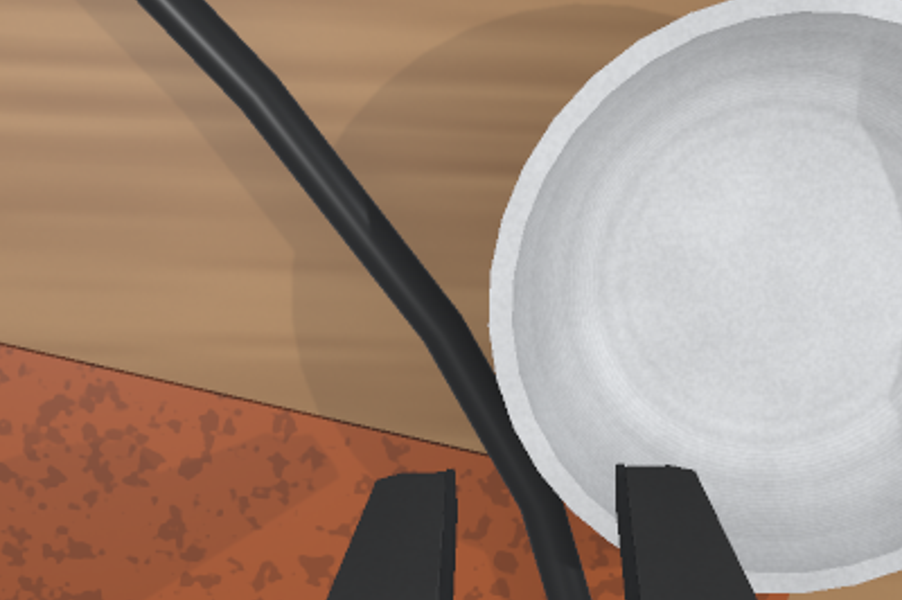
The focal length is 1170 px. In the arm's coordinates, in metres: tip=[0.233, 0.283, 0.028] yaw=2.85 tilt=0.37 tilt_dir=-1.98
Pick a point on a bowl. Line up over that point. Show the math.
Bowl: pixel (803, 280)
Going straight down, the gripper lands at: (530, 442)
Error right in the picture: about 0.041 m
Error up in the picture: about 0.016 m
Picture right, in the arm's axes = (cos(yaw), sin(yaw)) = (cos(2.85), sin(2.85)) = (-0.958, 0.287)
Picture up, in the arm's axes = (-sin(yaw), cos(yaw)) = (-0.287, -0.958)
Move = error right * picture right + error up * picture up = 0.041 * (-0.958, 0.287) + 0.016 * (-0.287, -0.958) = (-0.044, -0.004) m
New position = tip + move = (0.233, 0.283) + (-0.044, -0.004) = (0.189, 0.279) m
Distance to move = sqrt((-0.044)^2 + (-0.004)^2) = 0.044 m
Already lined up (within 0.02 m)? 0.044 >= 0.02, so no
